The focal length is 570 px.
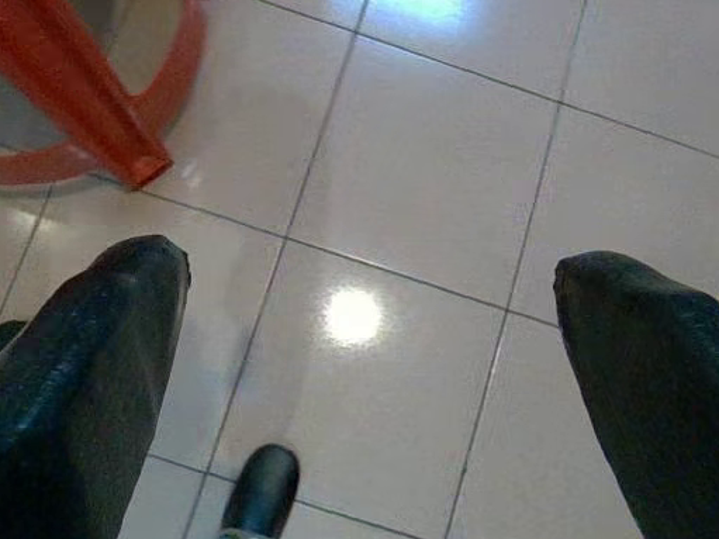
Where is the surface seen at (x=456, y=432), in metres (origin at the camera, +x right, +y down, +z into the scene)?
(0.115, 0.195, 0.704)

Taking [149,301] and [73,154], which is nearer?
[149,301]

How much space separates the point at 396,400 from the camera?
699 millimetres

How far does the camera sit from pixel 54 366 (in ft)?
0.198

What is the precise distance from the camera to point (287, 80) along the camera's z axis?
2.390 feet

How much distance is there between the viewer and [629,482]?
0.274 ft

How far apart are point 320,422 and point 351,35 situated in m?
0.496

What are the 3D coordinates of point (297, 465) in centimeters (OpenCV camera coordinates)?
(-7.2, 22.4, 66.9)

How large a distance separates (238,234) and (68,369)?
0.651 meters

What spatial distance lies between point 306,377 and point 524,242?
32.6cm

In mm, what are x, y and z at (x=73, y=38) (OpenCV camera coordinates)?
(-224, -181, 429)

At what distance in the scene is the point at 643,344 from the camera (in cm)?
7.7

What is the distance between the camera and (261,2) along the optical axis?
2.411ft

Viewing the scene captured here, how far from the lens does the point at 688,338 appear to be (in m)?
0.070

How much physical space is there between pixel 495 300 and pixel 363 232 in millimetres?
187

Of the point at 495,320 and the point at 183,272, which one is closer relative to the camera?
the point at 183,272

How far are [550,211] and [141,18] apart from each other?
1.920ft

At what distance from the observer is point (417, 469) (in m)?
0.692

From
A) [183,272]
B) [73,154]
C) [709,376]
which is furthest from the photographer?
[73,154]

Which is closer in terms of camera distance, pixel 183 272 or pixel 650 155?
pixel 183 272

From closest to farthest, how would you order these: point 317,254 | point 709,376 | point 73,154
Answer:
point 709,376, point 73,154, point 317,254

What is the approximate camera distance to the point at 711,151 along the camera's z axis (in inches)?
32.18

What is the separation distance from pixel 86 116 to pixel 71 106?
25 millimetres
